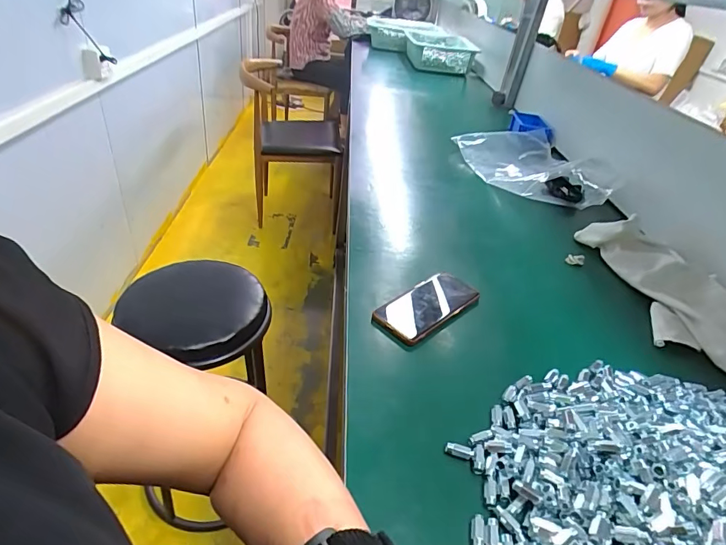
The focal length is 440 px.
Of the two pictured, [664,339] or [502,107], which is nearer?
[664,339]

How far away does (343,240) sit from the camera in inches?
82.02

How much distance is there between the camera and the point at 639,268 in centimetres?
74.1

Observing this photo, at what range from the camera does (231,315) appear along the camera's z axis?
86.8 cm

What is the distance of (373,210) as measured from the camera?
88.0cm

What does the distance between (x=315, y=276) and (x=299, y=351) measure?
18.47 inches

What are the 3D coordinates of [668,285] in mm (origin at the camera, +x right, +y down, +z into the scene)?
(488, 21, 697)

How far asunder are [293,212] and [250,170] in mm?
345

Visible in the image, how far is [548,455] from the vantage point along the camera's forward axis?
436 mm

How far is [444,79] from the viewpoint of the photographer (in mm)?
2389

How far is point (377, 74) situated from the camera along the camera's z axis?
229.7 cm

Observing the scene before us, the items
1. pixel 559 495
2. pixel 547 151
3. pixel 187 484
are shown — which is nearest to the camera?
pixel 187 484

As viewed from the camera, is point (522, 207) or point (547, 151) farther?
point (547, 151)

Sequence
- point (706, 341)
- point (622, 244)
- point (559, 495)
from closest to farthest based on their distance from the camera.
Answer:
point (559, 495) < point (706, 341) < point (622, 244)

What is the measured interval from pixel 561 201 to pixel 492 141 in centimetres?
30.6

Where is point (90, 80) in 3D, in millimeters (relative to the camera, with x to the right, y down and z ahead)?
(-937, -660, 1503)

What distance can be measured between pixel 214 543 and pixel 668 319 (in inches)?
44.49

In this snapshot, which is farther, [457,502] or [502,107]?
[502,107]

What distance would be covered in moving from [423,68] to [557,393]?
2.226 meters

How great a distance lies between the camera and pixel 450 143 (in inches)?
50.09

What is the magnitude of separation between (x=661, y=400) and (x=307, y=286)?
5.281ft

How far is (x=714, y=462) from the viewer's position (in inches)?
16.06

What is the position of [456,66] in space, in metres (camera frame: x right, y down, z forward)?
(0.500, -1.094, 2.323)
